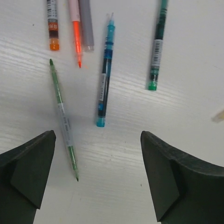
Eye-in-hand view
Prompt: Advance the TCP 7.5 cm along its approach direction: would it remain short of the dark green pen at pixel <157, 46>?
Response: Yep

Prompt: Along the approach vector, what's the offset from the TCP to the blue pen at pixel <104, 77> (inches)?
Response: 3.0 in

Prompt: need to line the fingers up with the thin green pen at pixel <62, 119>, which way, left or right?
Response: Left

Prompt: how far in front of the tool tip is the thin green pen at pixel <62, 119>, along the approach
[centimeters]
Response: 4.0 cm

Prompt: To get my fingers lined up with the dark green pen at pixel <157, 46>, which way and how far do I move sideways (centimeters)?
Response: Right by 6.6 cm

